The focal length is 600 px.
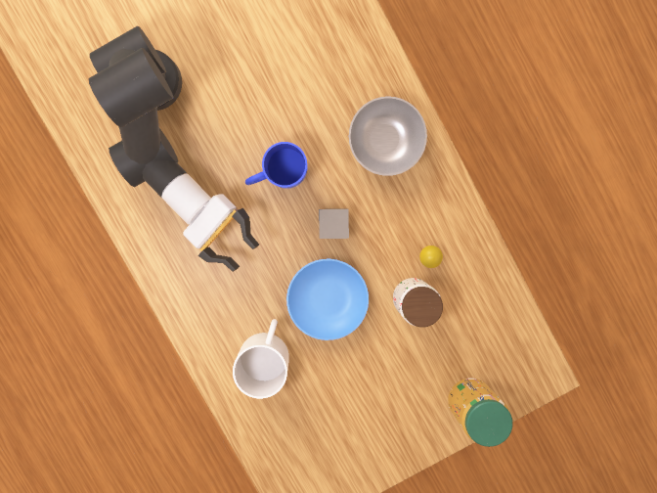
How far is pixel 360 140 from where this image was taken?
3.414 ft

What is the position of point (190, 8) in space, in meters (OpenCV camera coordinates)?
(-0.236, -0.406, 1.026)

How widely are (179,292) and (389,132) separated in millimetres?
464

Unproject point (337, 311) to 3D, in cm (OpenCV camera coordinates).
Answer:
(1.6, 11.5, 107.0)

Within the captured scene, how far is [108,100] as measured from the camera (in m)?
0.77

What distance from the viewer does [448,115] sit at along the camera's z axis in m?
1.74

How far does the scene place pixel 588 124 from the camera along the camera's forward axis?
5.756ft

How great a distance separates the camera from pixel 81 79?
102.9 cm

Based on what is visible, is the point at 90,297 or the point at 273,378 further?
the point at 90,297

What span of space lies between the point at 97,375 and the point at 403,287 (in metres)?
1.14

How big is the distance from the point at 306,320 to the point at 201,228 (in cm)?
25.0

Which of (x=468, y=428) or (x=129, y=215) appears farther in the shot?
(x=129, y=215)

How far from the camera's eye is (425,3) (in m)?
1.71

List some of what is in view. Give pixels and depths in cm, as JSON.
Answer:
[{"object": "block", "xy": [333, 223], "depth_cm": 101.2}, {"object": "mug", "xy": [261, 364], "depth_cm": 107.3}, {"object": "bowl", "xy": [387, 136], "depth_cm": 104.9}, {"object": "ball", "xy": [431, 256], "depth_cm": 103.2}]

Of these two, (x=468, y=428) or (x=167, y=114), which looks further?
(x=167, y=114)

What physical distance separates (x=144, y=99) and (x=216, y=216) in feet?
0.74

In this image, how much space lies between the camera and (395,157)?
41.29 inches

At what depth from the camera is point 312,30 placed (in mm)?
1035
